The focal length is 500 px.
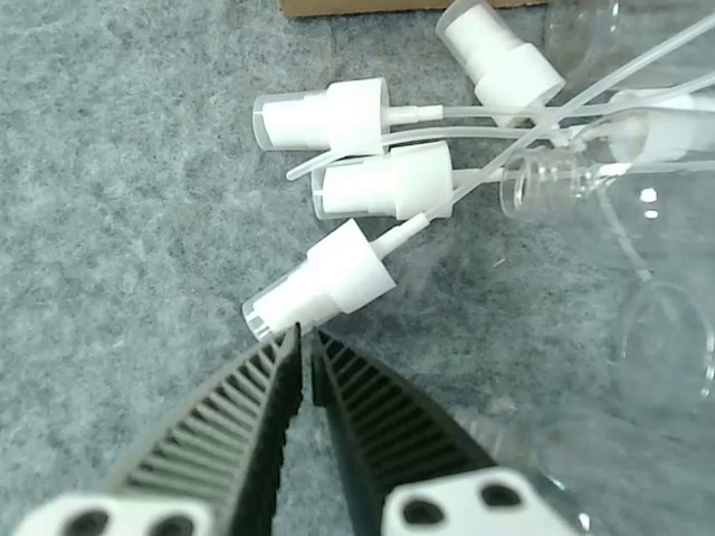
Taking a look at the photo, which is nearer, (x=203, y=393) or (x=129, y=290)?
(x=203, y=393)

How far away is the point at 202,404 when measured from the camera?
10.0 cm

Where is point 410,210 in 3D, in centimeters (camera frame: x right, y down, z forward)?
(1.5, -1.7, 13.9)

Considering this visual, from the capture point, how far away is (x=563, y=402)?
0.140 metres

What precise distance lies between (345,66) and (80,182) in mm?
91

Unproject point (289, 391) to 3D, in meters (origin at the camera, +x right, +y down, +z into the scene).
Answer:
(-0.015, 0.027, 0.114)

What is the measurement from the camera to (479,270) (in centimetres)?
14.7

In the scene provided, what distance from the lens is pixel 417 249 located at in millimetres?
150

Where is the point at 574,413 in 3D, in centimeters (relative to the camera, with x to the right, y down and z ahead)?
(6.0, 3.9, 13.9)

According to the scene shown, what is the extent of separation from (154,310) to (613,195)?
0.138 m

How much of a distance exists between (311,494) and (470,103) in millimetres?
123

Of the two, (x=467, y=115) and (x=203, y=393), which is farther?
(x=467, y=115)

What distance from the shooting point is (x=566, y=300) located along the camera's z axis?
14.3cm

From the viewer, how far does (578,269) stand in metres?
0.144

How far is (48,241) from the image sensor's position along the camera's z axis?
0.157 m

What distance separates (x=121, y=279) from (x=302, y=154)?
0.067m

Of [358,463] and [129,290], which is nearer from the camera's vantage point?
[358,463]

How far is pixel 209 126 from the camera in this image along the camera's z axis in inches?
6.21

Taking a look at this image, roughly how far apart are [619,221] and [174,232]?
5.16 inches

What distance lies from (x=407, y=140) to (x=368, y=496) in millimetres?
100

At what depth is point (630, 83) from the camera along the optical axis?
0.500 ft
